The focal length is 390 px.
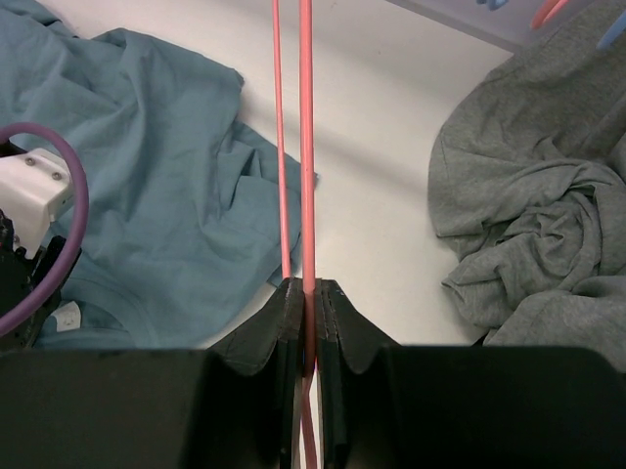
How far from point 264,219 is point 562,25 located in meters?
0.417

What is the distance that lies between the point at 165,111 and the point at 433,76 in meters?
0.348

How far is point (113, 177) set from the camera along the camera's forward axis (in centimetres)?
41.7

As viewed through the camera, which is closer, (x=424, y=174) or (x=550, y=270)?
(x=550, y=270)

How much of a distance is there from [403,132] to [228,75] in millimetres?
229

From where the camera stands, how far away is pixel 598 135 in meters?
0.419

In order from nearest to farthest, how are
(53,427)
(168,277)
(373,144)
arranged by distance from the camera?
(53,427), (168,277), (373,144)

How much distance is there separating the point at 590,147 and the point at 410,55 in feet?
0.815

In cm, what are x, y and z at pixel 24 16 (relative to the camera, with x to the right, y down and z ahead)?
(-33.1, -25.3, 44.4)

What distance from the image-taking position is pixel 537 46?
0.474 m

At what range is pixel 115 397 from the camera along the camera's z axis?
0.031 meters

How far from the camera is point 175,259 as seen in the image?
412 mm

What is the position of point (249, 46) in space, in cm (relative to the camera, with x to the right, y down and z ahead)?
(-8.0, -25.0, 51.3)

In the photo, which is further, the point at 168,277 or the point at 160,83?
the point at 160,83

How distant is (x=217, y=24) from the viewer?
521 mm

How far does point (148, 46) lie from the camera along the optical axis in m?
0.459

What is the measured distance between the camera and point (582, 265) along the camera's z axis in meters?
0.339

